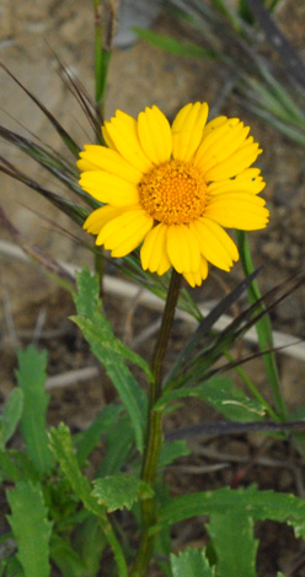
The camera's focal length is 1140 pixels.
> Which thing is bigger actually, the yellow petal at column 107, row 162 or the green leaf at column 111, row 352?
the green leaf
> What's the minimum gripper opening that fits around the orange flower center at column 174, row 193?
0.6 in
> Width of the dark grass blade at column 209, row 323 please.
0.1 in
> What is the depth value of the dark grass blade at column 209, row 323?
11.3 in
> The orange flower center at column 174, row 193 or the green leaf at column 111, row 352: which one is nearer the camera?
the orange flower center
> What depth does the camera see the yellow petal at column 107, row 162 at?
10.3 in
